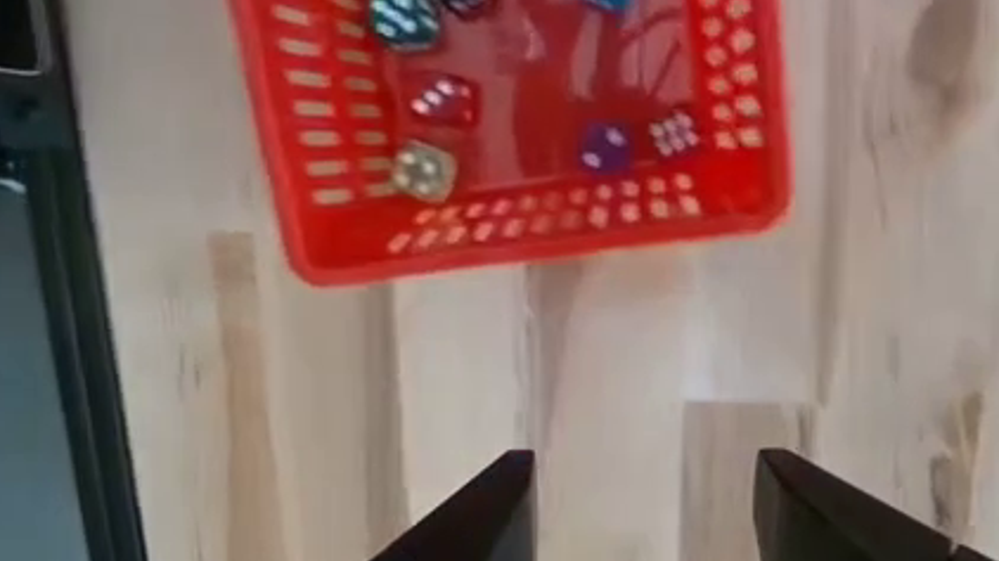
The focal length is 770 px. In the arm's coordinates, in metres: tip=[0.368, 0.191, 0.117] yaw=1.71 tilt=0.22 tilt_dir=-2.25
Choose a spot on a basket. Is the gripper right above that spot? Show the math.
Basket: at (571, 65)
Where the gripper would land: (681, 324)
Error right in the image ≈ -0.032 m
Error up in the image ≈ 0.073 m
Image right, in the arm's axes = (cos(yaw), sin(yaw)) = (cos(1.71), sin(1.71)) = (-0.139, 0.990)
Image up, in the arm's axes = (-sin(yaw), cos(yaw)) = (-0.990, -0.139)
Move = error right × image right + error up × image up = -0.032 × (-0.139, 0.990) + 0.073 × (-0.990, -0.139) = (-0.068, -0.042) m
Goal = tip + move = (0.368, 0.191) + (-0.068, -0.042) = (0.300, 0.149) m
Length of the move = √((-0.068)² + (-0.042)²) = 0.080 m
Lined up (within 0.02 m)? 0.080 ≥ 0.02, so no
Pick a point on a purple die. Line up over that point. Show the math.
Purple die: at (607, 143)
Where the gripper would land: (681, 324)
Error right in the image ≈ -0.021 m
Error up in the image ≈ 0.051 m
Image right, in the arm's axes = (cos(yaw), sin(yaw)) = (cos(1.71), sin(1.71)) = (-0.139, 0.990)
Image up, in the arm's axes = (-sin(yaw), cos(yaw)) = (-0.990, -0.139)
Move = error right × image right + error up × image up = -0.021 × (-0.139, 0.990) + 0.051 × (-0.990, -0.139) = (-0.048, -0.028) m
Goal = tip + move = (0.368, 0.191) + (-0.048, -0.028) = (0.320, 0.163) m
Length of the move = √((-0.048)² + (-0.028)²) = 0.056 m
Lined up already (within 0.02 m)? 0.056 ≥ 0.02, so no
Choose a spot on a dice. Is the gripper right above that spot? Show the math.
Dice: at (422, 178)
Where the gripper would land: (681, 324)
Error right in the image ≈ -0.072 m
Error up in the image ≈ 0.042 m
Image right, in the arm's axes = (cos(yaw), sin(yaw)) = (cos(1.71), sin(1.71)) = (-0.139, 0.990)
Image up, in the arm's axes = (-sin(yaw), cos(yaw)) = (-0.990, -0.139)
Move = error right × image right + error up × image up = -0.072 × (-0.139, 0.990) + 0.042 × (-0.990, -0.139) = (-0.032, -0.077) m
Goal = tip + move = (0.368, 0.191) + (-0.032, -0.077) = (0.336, 0.114) m
Length of the move = √((-0.032)² + (-0.077)²) = 0.083 m
Lined up (within 0.02 m)? 0.083 ≥ 0.02, so no
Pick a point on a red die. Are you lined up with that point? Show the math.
Red die: at (439, 95)
Where the gripper would land: (681, 324)
Error right in the image ≈ -0.067 m
Error up in the image ≈ 0.064 m
Image right, in the arm's axes = (cos(yaw), sin(yaw)) = (cos(1.71), sin(1.71)) = (-0.139, 0.990)
Image up, in the arm's axes = (-sin(yaw), cos(yaw)) = (-0.990, -0.139)
Move = error right × image right + error up × image up = -0.067 × (-0.139, 0.990) + 0.064 × (-0.990, -0.139) = (-0.054, -0.075) m
Goal = tip + move = (0.368, 0.191) + (-0.054, -0.075) = (0.314, 0.116) m
Length of the move = √((-0.054)² + (-0.075)²) = 0.092 m
Lined up (within 0.02 m)? 0.092 ≥ 0.02, so no
